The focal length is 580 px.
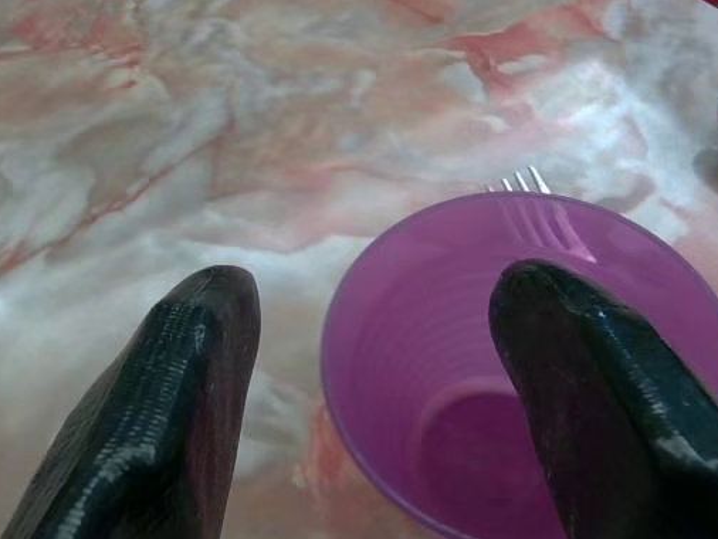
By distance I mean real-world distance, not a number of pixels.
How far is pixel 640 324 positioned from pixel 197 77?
0.315m

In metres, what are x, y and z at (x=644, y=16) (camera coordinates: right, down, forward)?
(0.146, -0.129, 0.296)

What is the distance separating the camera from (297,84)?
1.023 ft

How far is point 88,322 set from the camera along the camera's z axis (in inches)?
9.46

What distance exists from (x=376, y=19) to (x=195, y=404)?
0.320 metres

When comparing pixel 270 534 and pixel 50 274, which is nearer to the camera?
pixel 270 534

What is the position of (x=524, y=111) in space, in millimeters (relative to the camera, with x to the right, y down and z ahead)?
(77, -74, 269)

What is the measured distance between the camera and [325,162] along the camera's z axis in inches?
10.71

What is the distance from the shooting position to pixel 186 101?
321 millimetres

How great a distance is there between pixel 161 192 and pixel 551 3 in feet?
0.763

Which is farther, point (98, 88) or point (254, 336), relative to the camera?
point (98, 88)

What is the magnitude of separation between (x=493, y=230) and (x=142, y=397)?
10.1 cm

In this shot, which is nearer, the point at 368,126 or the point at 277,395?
the point at 277,395

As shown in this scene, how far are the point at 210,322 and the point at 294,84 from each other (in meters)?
0.264

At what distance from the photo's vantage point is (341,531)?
0.579 feet

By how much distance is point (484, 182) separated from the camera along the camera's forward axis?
0.248 m

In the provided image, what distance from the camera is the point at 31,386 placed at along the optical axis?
227 millimetres

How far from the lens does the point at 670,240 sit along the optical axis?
0.216m

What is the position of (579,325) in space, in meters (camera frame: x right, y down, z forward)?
(0.028, 0.007, 0.075)

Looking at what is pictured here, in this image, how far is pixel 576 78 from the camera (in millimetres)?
276

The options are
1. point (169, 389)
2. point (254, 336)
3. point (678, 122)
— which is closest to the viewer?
point (169, 389)

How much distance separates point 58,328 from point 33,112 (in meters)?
0.175

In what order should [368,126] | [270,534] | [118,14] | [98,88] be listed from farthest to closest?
[118,14], [98,88], [368,126], [270,534]
